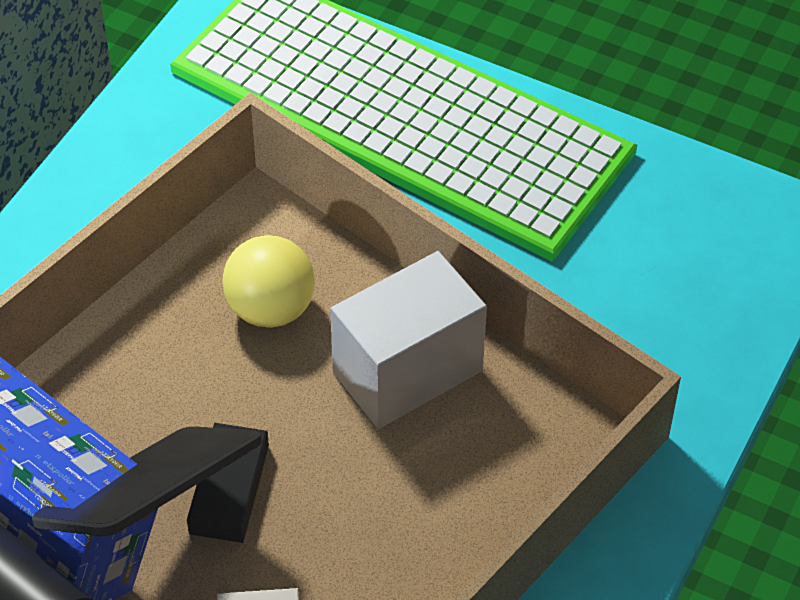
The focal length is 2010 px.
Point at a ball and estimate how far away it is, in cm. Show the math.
Pixel: (268, 281)
Opposite edges: (227, 301), (309, 261)
Apparent size = √((309 - 227)² + (301 - 261)²) = 91 px
True size ≈ 6.5 cm
Depth = focal length × true size / apparent size = 2010 × 6.5 / 91 = 143.6 cm
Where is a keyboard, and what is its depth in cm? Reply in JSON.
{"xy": [413, 116], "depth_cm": 158.7}
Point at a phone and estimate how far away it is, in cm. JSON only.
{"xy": [152, 480], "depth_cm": 127.2}
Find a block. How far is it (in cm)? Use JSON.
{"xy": [228, 495], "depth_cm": 136.4}
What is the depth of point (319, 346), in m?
1.47
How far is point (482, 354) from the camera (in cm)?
143.5
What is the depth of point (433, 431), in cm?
142.1
